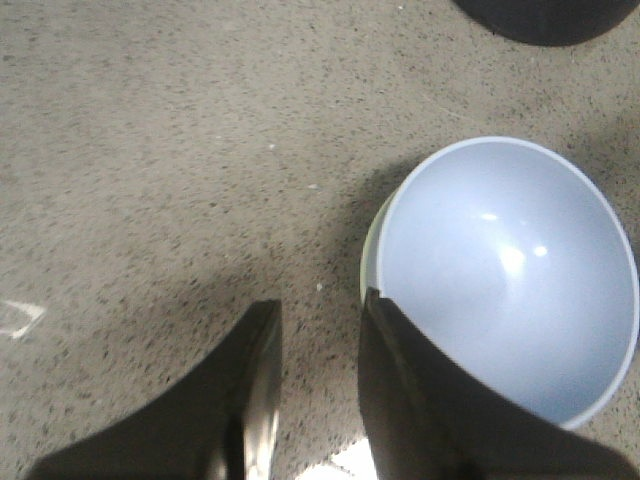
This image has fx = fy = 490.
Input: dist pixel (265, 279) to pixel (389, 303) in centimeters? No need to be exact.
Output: 17
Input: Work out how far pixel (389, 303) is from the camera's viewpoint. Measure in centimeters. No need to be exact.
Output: 11
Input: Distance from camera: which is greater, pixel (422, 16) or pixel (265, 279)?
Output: pixel (422, 16)
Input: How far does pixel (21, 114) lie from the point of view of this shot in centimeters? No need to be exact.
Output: 29
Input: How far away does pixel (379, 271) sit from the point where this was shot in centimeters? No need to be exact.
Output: 20
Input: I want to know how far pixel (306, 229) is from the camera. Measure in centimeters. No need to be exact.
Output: 29
